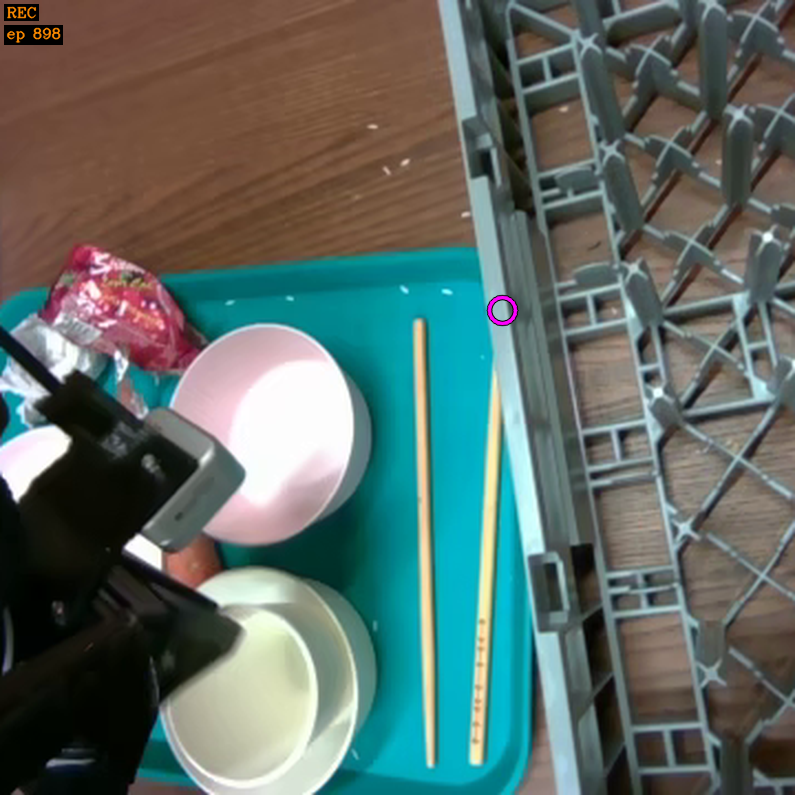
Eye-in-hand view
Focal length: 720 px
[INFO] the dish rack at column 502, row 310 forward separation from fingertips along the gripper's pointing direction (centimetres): 21.1
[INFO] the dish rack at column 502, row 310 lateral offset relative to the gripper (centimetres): right 0.3
